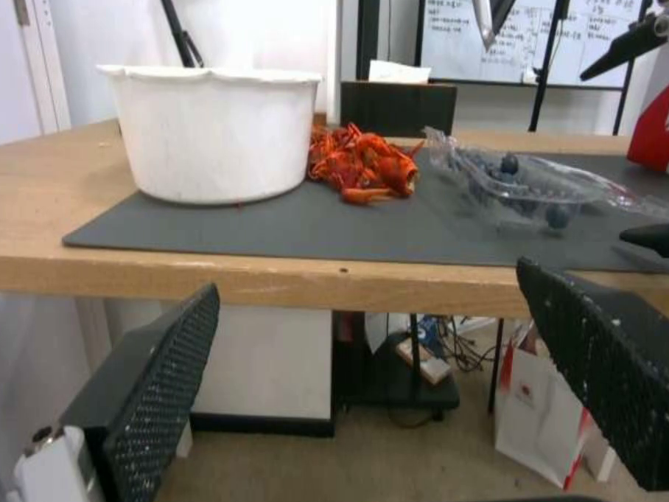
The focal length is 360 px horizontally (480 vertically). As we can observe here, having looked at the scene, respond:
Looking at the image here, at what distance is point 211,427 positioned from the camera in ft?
3.797

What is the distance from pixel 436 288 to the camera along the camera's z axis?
0.246 m

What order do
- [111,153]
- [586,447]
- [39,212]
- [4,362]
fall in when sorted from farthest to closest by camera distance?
1. [586,447]
2. [4,362]
3. [111,153]
4. [39,212]

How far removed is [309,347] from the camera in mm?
1066

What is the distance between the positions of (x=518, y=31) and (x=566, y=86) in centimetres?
45.2

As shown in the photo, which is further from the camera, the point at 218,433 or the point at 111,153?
the point at 218,433

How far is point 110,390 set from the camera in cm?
7.3

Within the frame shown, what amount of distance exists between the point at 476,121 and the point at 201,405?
8.113ft

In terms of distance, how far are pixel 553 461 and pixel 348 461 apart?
602 millimetres

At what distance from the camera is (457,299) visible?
0.249m

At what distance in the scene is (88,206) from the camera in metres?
0.334

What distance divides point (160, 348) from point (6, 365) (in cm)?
86.4

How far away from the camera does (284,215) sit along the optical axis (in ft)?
1.075

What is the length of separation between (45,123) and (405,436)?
114.7 cm

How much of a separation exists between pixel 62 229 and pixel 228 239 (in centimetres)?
13.7

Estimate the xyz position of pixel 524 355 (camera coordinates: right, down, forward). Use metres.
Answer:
(0.550, 0.227, 1.027)

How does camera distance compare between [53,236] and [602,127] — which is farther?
[602,127]

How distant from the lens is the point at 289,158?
363 millimetres

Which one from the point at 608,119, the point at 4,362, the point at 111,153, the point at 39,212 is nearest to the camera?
the point at 39,212

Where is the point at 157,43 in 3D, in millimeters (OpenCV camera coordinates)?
(-409, -360, 821)

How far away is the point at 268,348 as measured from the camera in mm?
1073

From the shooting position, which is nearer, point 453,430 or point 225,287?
point 225,287

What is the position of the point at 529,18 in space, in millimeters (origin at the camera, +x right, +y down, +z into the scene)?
(1253, -1123, 2276)
